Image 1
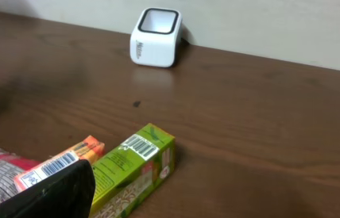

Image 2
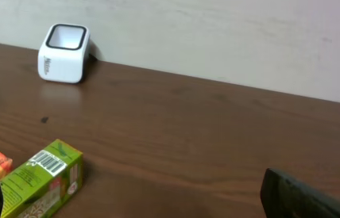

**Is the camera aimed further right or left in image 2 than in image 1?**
right

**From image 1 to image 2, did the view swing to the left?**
no

